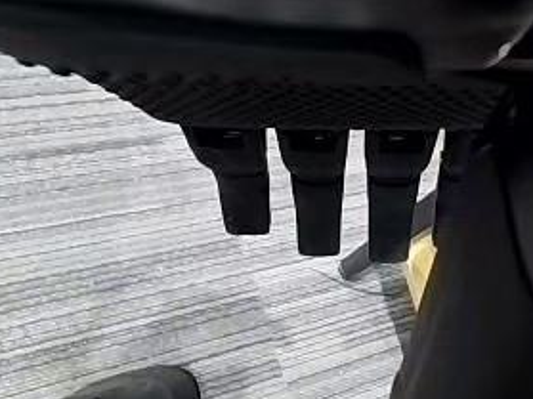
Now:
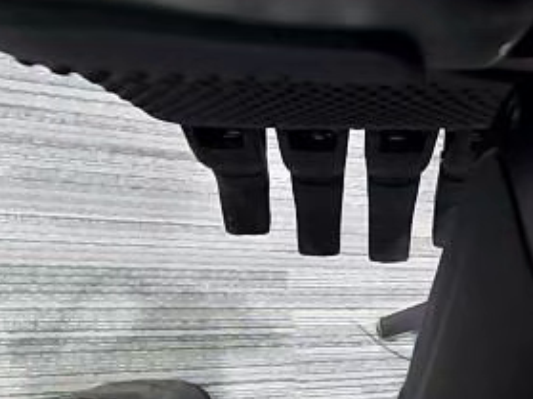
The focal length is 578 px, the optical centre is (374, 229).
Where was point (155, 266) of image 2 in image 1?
[105, 262]
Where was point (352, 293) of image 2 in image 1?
hidden
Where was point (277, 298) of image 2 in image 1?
[236, 265]
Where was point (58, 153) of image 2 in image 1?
out of view
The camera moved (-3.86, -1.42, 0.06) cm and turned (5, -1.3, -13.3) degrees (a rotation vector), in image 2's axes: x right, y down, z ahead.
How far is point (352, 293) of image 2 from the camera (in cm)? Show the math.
Same point in image 1: hidden, so can't triangulate
Estimated depth ~ 59.7 cm
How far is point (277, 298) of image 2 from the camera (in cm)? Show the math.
Same point in image 1: (236, 265)
Lens distortion: small
Corrected for the turn = (236, 265) rotated by (-5, 1.3, 13.3) degrees = (238, 284)
Disparity in x = 238 - 277 = -39 px
Pixels from centre = 238 - 374 = -136 px
Depth = (focal length * move right - pixels from centre * move ahead) / disparity = (578 * (-3.86) - (-136) * 0.06) / (-39) = (-2231.08 - (-8.16)) / (-39) = -2222.92 / (-39) = 57.0 cm
